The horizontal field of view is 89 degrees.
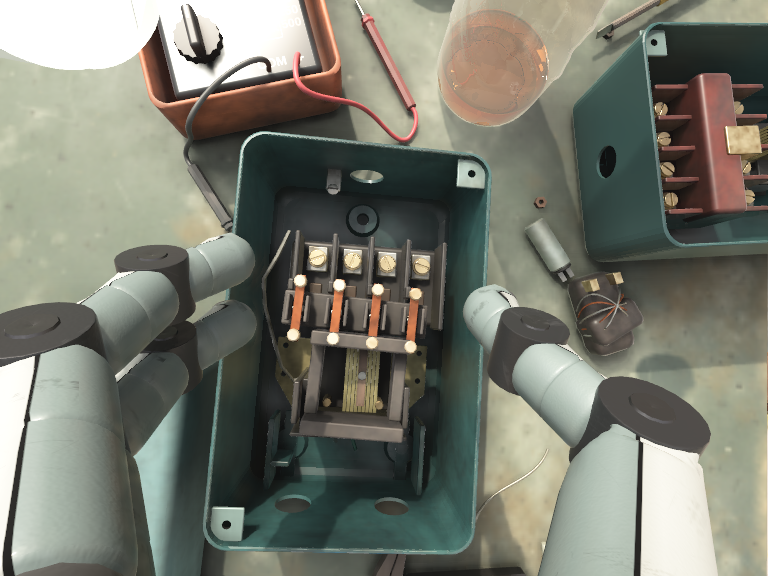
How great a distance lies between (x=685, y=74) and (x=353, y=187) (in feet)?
0.73

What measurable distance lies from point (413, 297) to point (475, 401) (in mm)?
57

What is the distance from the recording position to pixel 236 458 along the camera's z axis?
0.657ft

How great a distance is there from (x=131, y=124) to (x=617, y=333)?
1.074ft

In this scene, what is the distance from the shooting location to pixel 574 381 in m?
0.09

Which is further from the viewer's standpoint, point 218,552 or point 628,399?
point 218,552

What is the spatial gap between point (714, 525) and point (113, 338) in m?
0.36

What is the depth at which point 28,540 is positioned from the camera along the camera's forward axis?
37 millimetres

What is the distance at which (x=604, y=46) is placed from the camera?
277mm

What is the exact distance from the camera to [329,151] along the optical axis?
19.1 centimetres

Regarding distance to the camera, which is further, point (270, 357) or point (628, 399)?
point (270, 357)

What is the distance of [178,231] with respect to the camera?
24.2 cm

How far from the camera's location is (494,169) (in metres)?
0.26

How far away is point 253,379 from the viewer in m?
0.22

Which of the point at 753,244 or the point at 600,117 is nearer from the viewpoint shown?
the point at 753,244

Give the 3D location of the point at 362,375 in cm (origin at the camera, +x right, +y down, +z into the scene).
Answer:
(-1.1, 4.4, 19.4)

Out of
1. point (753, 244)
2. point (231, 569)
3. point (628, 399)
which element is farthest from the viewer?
point (231, 569)

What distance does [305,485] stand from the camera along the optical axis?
22.5cm

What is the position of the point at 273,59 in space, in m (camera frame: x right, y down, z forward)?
(-0.062, -0.129, 0.220)

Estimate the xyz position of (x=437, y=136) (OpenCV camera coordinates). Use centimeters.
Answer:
(3.6, -10.2, 26.1)

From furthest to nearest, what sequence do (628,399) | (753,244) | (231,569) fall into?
(231,569)
(753,244)
(628,399)

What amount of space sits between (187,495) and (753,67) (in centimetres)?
41.6

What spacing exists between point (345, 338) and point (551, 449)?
0.17 m
